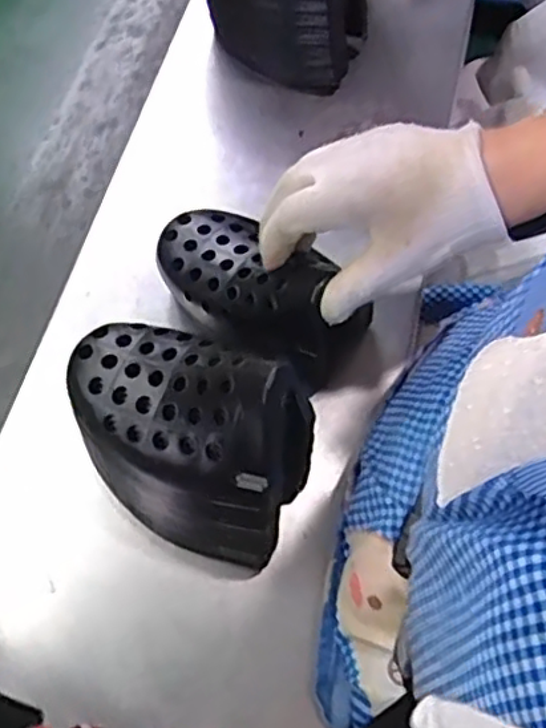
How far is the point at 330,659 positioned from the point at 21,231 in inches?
14.63

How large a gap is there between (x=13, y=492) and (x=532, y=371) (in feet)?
1.123

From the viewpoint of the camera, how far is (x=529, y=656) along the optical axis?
0.215 meters

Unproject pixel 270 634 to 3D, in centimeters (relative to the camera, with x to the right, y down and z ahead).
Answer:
(-0.2, 15.1, 43.7)

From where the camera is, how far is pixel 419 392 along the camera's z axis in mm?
436

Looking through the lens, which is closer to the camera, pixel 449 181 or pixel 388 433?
pixel 449 181

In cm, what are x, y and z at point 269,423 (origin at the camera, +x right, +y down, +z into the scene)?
(-0.2, 2.8, 37.0)

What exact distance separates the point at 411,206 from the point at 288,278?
8.0 cm

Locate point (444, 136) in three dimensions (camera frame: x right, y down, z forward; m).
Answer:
(0.086, -0.115, 0.373)

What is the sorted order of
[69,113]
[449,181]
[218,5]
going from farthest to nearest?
[69,113] > [218,5] > [449,181]

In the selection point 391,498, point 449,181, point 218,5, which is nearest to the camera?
point 449,181

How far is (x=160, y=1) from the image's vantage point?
2.143 ft

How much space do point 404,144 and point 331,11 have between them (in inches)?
8.85

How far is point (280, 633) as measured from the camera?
17.24 inches

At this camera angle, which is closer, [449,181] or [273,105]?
[449,181]

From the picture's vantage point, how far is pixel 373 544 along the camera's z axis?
1.316 ft

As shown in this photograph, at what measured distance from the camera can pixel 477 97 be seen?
31.62 inches

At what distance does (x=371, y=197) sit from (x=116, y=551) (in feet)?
0.811

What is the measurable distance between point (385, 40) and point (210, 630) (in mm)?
479

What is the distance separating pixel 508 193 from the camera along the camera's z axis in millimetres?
371

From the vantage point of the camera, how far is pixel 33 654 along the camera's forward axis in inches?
16.28

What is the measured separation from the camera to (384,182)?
36.7 centimetres

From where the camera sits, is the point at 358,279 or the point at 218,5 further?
the point at 218,5
